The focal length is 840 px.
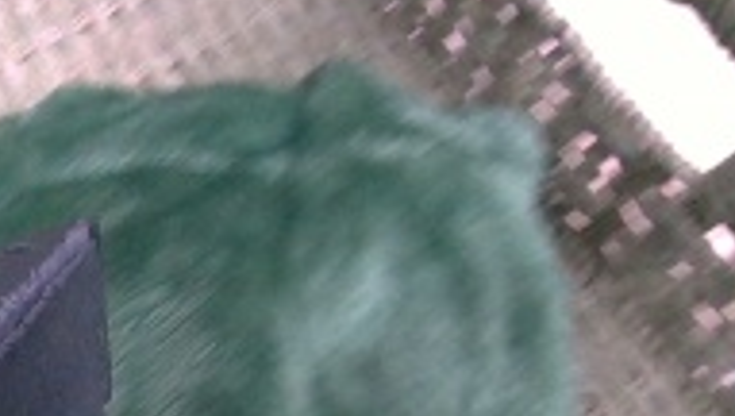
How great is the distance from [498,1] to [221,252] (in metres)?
0.089

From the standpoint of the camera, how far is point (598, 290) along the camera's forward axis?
0.230 m

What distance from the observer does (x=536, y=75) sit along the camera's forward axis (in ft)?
0.671

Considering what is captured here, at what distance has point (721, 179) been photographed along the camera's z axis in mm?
162

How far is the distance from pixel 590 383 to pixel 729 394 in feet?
0.112

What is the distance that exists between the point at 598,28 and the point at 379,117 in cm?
9.6

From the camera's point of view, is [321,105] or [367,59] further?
[367,59]

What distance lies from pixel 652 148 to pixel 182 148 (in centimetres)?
11.3

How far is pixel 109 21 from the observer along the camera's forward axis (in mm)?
242

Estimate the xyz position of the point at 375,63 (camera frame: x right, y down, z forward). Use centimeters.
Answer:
(0.2, -4.2, 24.5)

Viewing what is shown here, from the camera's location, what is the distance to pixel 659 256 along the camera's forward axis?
19.9 centimetres

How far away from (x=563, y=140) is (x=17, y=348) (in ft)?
0.517

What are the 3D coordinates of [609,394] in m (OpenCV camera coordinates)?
(0.065, 0.050, 0.223)

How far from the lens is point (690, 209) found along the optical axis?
0.580 ft

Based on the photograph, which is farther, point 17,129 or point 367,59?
point 367,59

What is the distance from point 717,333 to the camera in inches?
7.76

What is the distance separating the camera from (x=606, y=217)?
21.0cm

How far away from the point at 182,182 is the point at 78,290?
11.8 centimetres

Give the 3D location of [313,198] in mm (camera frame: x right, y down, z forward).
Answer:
(-13, -2, 203)

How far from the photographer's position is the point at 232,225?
0.659ft
